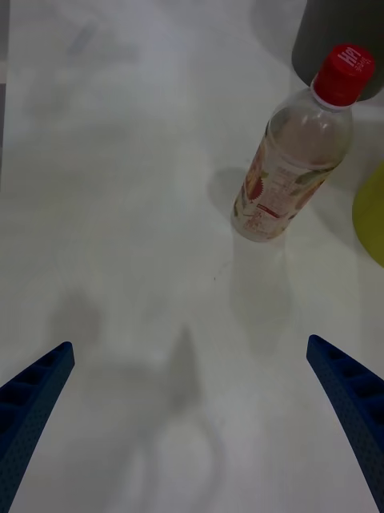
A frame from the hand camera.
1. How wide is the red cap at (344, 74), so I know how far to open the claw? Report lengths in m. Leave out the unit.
0.030
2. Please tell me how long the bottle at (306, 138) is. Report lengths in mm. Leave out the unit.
207
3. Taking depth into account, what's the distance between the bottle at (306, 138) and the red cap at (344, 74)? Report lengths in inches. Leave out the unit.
1.9
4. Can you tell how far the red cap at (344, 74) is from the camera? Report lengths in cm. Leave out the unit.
19.1
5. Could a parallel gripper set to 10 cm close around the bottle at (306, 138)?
Yes.
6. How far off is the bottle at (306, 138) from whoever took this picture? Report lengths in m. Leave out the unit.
0.229
